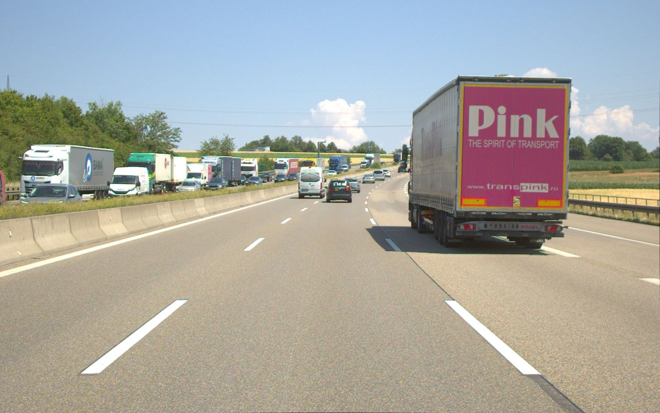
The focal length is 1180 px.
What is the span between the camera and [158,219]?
40.0 m

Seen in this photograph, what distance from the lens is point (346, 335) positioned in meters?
12.3

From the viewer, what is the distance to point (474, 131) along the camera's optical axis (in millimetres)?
25138

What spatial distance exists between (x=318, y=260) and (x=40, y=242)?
5.79 m

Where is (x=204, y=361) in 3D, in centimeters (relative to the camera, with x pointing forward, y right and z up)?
(1029, -108, -138)

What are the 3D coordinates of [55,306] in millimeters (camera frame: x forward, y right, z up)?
(14729, -3401, -1295)

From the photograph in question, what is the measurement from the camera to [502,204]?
2529 cm

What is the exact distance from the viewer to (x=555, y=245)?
28068mm

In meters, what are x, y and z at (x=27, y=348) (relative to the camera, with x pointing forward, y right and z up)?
(11.10, -2.83, -1.36)

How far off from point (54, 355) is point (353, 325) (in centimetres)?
368

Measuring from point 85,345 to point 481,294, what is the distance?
23.9 feet

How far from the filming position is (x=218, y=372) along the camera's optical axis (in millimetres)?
9618

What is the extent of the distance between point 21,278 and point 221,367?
32.2 feet

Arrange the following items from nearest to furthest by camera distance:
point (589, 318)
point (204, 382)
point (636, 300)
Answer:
point (204, 382) < point (589, 318) < point (636, 300)

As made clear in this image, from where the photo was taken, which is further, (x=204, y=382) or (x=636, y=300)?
(x=636, y=300)

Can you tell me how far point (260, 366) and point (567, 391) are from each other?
8.70 feet

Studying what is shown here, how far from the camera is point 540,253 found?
27.2 meters

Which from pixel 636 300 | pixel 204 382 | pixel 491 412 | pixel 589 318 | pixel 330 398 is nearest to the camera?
pixel 491 412

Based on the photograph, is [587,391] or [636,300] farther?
[636,300]

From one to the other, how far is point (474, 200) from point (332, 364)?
15777 mm

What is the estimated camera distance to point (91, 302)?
608 inches

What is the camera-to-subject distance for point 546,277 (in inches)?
791

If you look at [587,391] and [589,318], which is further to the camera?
[589,318]
